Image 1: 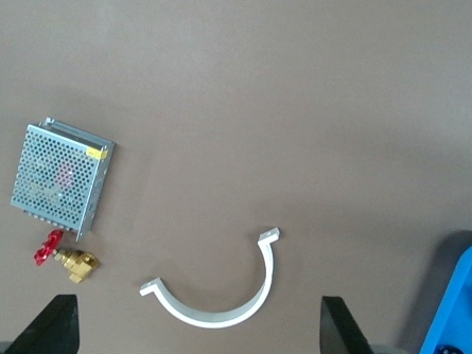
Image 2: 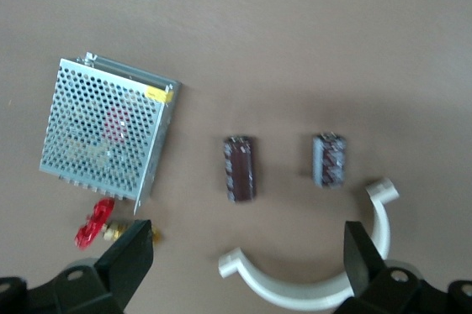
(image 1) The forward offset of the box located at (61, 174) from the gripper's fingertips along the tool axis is 34.9 centimeters.
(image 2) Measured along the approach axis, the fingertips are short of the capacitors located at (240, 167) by 15.4 centimeters.
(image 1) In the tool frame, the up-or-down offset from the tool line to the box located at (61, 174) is 1.8 centimeters up.
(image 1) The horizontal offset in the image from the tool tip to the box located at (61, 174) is 19.5 centimeters to the left.
